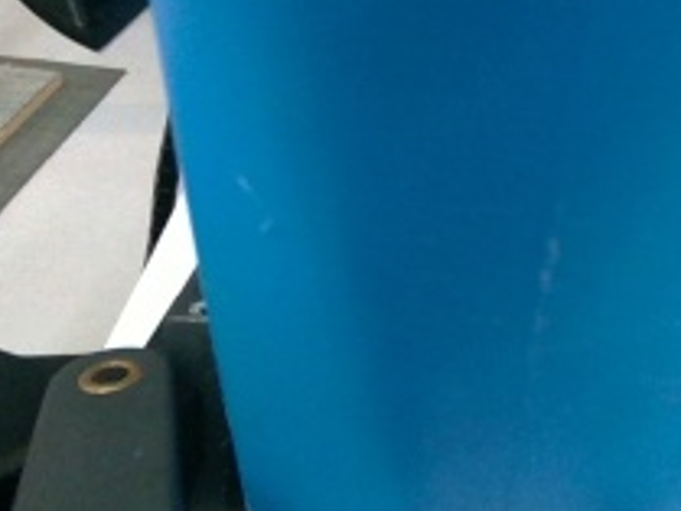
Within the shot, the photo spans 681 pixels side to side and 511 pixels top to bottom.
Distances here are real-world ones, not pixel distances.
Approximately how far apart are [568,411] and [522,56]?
0.030 metres

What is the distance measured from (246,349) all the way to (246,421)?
11 millimetres

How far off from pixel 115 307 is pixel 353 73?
1154mm

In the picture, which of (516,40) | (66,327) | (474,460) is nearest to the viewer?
(516,40)

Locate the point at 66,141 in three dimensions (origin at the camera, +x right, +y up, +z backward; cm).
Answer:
(-54.9, 23.2, -145.8)

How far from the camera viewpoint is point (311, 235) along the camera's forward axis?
0.050 meters

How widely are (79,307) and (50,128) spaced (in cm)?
53.3

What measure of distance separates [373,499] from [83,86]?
1.714m

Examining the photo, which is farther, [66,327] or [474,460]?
[66,327]

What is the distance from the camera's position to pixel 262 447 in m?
0.070

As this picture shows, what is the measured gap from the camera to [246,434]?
71 millimetres

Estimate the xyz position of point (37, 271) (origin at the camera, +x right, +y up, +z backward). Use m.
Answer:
(-0.491, -0.025, -1.195)

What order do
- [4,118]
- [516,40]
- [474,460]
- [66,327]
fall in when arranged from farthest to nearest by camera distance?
[4,118]
[66,327]
[474,460]
[516,40]

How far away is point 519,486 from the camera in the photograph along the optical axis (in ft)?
0.202

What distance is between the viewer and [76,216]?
1290 millimetres

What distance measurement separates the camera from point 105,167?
1398 millimetres

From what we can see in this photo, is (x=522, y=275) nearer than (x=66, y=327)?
Yes

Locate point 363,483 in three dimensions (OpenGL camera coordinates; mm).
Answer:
(2, -20, -64)

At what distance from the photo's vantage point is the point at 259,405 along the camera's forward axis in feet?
0.217

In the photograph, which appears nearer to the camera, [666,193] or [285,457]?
[666,193]

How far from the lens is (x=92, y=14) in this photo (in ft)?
0.218

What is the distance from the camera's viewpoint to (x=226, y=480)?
82mm

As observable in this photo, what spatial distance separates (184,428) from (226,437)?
10 millimetres
